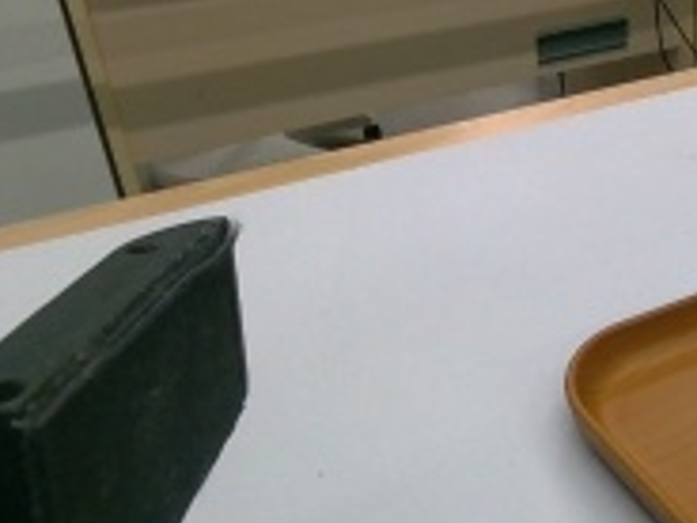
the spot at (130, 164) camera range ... 1.44 m
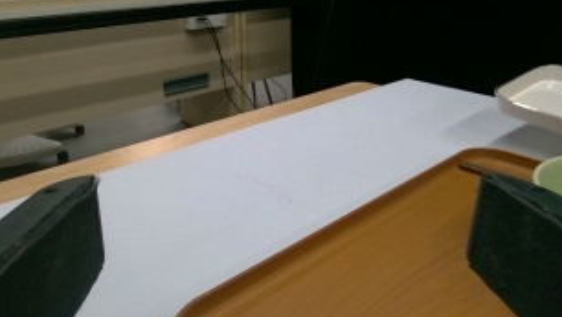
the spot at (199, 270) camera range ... 0.27 m
